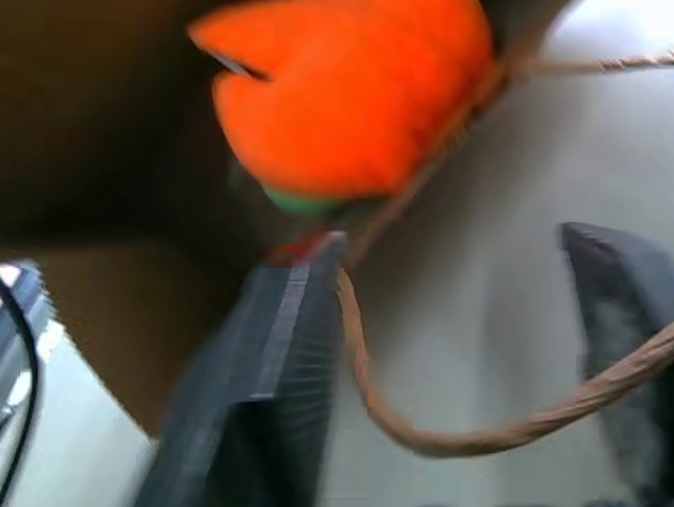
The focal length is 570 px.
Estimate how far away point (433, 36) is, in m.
0.161
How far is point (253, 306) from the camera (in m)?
0.072
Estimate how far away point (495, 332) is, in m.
0.145
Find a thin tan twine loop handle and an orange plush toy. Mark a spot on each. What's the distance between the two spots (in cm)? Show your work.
Thin tan twine loop handle: pixel (611, 386), depth ~ 6.5 cm
Orange plush toy: pixel (360, 67), depth ~ 15.7 cm
Offset in the image plane ~ 6.8 cm
Depth offset = 15.7 - 6.5 = 9.2 cm
Total distance = sqrt(offset in the image plane**2 + depth offset**2) = sqrt(6.8**2 + 9.2**2) = 11.4 cm
